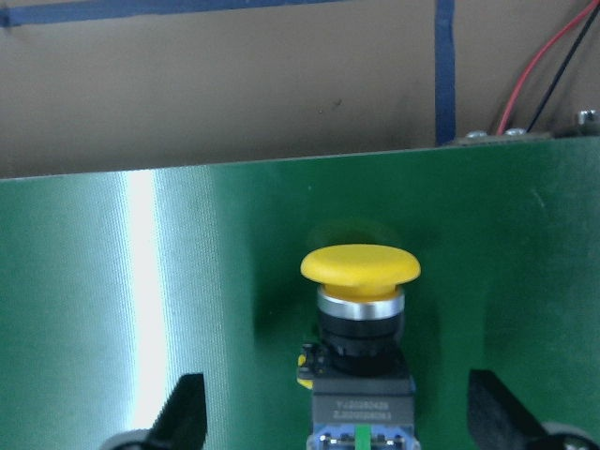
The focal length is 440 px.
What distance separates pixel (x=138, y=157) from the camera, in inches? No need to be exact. 9 inches
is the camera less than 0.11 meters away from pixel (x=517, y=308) nope
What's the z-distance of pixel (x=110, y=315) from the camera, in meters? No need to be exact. 0.18 meters
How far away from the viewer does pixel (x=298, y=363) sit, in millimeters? 174 millimeters
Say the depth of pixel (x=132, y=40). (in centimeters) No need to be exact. 23 centimeters
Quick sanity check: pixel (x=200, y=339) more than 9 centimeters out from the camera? yep
